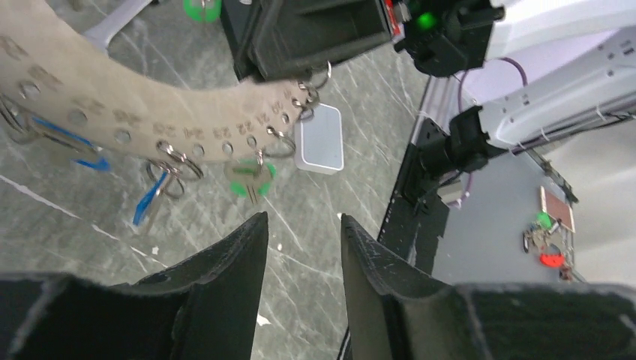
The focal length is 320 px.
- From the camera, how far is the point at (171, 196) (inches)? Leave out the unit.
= 14.2
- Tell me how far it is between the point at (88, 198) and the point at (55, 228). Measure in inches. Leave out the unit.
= 1.5
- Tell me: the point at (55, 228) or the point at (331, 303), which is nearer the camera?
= point at (55, 228)
